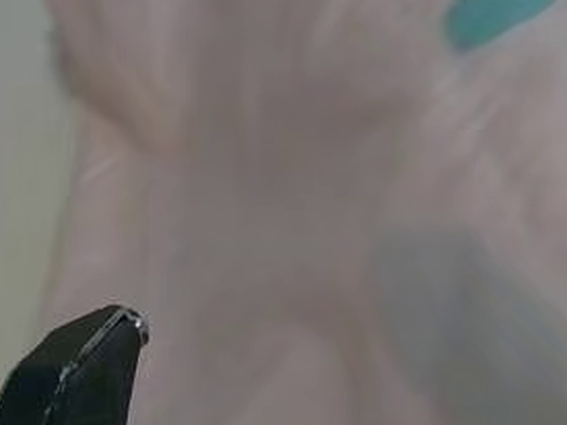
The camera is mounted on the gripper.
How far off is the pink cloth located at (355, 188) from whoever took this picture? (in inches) About 6.4 in
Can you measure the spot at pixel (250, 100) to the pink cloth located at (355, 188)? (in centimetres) About 6.5 cm
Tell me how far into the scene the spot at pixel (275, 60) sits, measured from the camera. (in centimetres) About 20.8 cm
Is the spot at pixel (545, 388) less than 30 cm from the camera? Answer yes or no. Yes
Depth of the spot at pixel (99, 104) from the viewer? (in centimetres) About 30.2 cm
